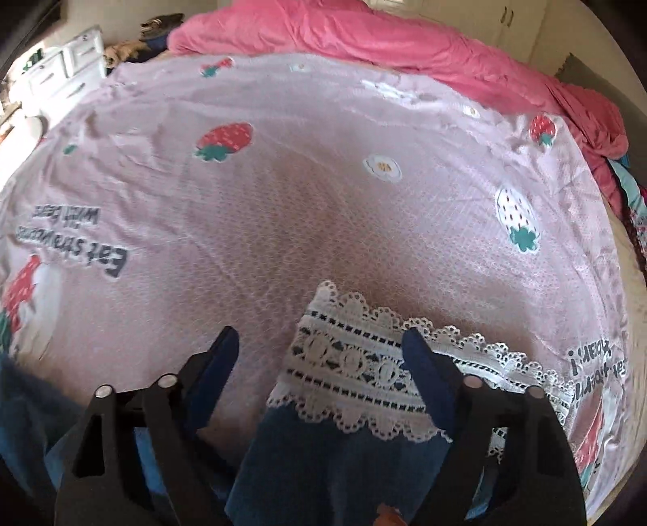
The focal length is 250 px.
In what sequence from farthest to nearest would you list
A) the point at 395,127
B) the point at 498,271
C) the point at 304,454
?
the point at 395,127 → the point at 498,271 → the point at 304,454

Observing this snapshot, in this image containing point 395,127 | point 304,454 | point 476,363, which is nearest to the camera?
point 304,454

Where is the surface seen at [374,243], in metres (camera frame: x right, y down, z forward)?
(0.035, -0.015, 0.161)

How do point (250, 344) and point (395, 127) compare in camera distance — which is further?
point (395, 127)

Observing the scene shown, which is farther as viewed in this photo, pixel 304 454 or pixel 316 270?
pixel 316 270

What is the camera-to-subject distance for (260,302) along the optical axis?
135 millimetres

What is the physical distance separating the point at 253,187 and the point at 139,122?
226 millimetres

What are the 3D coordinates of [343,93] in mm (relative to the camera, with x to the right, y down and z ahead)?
(29, -231, 272)

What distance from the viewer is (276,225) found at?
160mm

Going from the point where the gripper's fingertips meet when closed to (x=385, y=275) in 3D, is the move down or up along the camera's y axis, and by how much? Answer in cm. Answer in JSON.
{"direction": "up", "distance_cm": 3.1}

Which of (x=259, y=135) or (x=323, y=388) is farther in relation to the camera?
(x=259, y=135)

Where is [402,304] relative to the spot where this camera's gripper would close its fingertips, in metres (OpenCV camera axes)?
(0.048, -0.014, 0.014)

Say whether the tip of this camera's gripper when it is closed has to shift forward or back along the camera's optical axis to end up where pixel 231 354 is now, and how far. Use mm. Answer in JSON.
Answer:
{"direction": "back", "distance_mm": 32}

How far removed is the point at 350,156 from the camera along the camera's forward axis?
202 millimetres

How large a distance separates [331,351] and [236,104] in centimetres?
28.4

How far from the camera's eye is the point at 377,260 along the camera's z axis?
6.11 inches

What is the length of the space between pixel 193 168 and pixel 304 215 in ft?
0.362

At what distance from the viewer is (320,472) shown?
0.274 ft

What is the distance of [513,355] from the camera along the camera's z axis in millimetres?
120

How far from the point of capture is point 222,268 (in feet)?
0.467

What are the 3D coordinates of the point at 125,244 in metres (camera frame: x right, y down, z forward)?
(-0.145, -0.016, 0.141)

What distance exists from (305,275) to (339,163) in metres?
0.107

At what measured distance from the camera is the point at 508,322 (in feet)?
0.462

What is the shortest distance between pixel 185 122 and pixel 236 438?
0.297 metres

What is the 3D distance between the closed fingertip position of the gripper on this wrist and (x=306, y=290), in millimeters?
27

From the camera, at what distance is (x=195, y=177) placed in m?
0.175

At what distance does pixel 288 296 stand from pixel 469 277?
12.6 centimetres
